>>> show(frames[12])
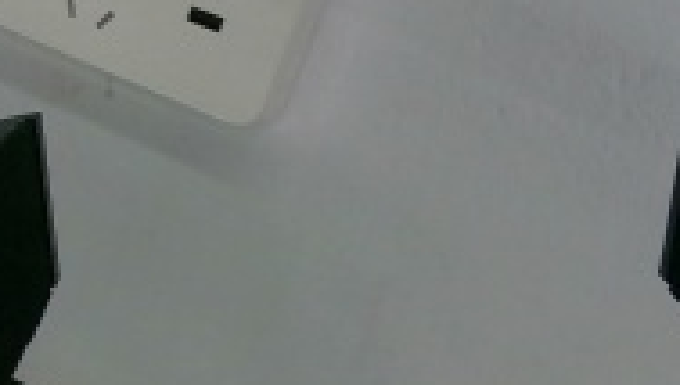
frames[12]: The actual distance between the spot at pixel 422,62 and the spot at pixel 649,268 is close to 10.0 cm.
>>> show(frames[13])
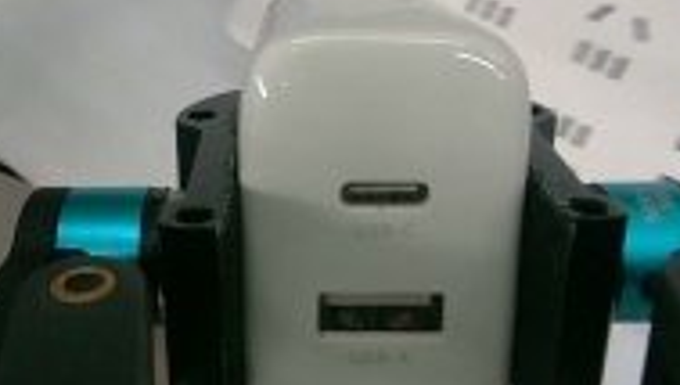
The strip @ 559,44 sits 27.0 cm from the camera.
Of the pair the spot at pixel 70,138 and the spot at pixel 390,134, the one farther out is the spot at pixel 70,138.
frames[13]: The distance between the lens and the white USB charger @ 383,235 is 8.8 cm.
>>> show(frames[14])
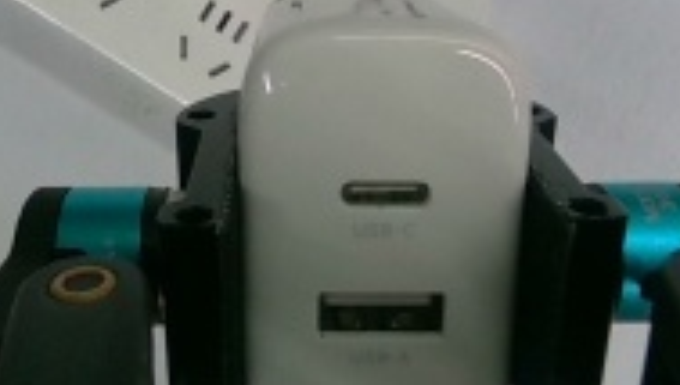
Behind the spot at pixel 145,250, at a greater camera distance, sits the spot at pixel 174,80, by 16.8 cm.
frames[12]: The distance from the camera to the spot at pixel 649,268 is 27.0 cm.
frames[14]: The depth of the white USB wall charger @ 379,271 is 9.0 cm.
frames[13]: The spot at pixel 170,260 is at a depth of 7.9 cm.
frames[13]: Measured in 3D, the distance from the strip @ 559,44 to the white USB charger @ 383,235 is 20.2 cm.
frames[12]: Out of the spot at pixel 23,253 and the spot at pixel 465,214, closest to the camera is the spot at pixel 23,253.
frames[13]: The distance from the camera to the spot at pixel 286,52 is 8.1 cm.
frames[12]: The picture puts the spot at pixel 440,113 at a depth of 27.3 cm.
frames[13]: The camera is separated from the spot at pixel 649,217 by 9.0 cm.
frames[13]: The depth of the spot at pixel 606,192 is 9.4 cm.
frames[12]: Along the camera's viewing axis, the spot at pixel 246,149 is 28.5 cm out.
